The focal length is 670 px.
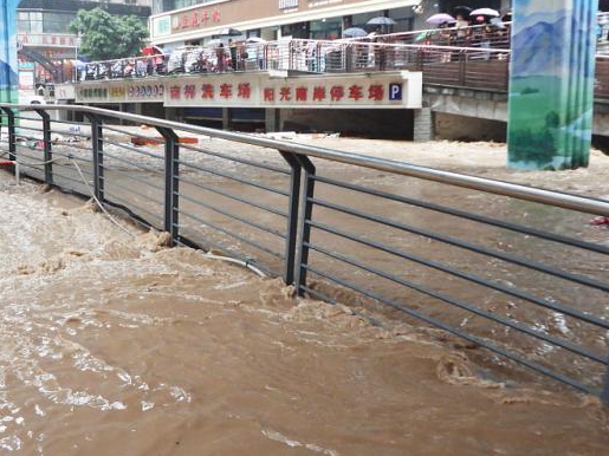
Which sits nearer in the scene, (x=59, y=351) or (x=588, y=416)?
(x=588, y=416)

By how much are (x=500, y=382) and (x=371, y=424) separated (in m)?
0.67

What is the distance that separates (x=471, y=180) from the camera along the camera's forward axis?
8.33 ft

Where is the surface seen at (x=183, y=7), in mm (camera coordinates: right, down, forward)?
(-6569, -12005, 35841)

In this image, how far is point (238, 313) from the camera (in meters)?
3.36

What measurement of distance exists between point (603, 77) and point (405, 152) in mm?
3901

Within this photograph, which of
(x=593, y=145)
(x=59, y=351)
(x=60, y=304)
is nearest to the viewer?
(x=59, y=351)

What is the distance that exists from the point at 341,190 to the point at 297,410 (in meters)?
6.20

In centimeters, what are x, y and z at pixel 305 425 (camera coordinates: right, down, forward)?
(0, 65, 225)

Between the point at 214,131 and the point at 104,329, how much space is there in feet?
4.55

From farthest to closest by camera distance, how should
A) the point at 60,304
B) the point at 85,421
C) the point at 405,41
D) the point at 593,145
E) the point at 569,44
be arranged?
the point at 405,41
the point at 593,145
the point at 569,44
the point at 60,304
the point at 85,421

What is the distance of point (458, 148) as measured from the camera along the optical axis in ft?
48.7

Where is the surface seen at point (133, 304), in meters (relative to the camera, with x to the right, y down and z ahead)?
(-0.88, 0.39, 3.46)

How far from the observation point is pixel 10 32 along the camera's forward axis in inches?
608

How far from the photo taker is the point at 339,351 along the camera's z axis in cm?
291

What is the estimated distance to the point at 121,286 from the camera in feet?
12.4

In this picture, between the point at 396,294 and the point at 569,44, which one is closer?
the point at 396,294

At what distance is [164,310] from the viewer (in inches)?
133

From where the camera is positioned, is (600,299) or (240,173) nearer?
(600,299)

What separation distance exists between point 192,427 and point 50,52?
5021 cm

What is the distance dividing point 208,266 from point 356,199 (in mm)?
3945

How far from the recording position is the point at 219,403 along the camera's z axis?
2396mm

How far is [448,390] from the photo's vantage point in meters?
2.57
